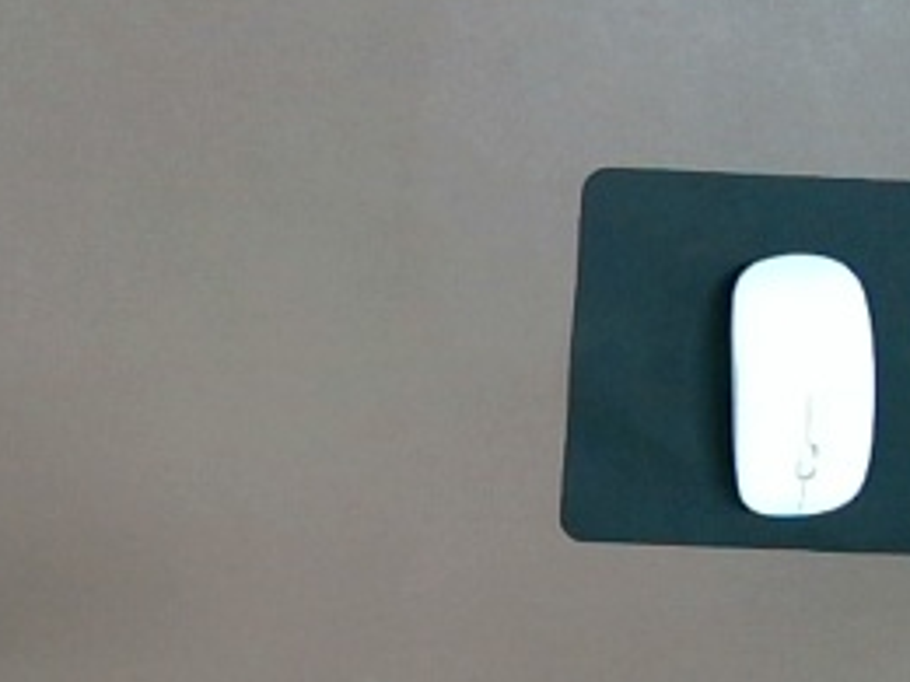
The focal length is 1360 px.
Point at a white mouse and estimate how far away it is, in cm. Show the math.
Location: (803, 368)
Endpoints: (803, 257), (803, 515)
Apparent size = 515 - 257 = 258 px
Actual size ≈ 10.9 cm
Distance = focal length × actual size / apparent size = 1360 × 10.9 / 258 = 57.5 cm
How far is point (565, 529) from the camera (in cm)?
59.1
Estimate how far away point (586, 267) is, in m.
0.578
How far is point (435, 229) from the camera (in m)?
0.576
